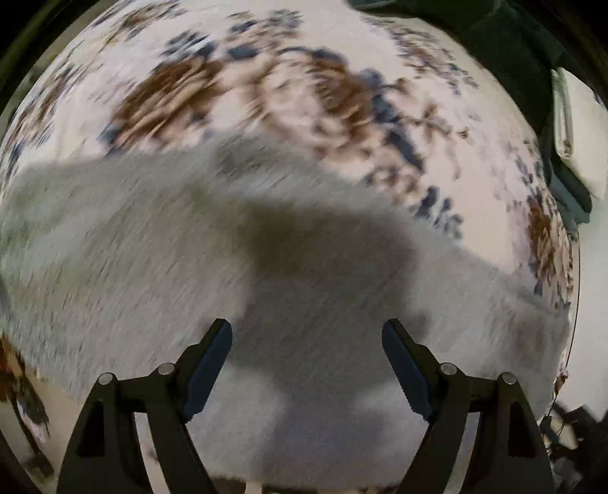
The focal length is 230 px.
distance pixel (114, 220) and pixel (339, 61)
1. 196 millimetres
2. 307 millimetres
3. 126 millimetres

2.

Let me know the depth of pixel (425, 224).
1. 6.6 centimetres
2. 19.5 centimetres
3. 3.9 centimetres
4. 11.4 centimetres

2.

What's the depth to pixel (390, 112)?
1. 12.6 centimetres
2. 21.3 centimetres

2.

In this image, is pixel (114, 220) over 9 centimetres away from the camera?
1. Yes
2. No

1.

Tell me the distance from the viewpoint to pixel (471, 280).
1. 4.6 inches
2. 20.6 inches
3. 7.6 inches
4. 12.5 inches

3.

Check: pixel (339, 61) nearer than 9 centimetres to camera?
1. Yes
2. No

2.

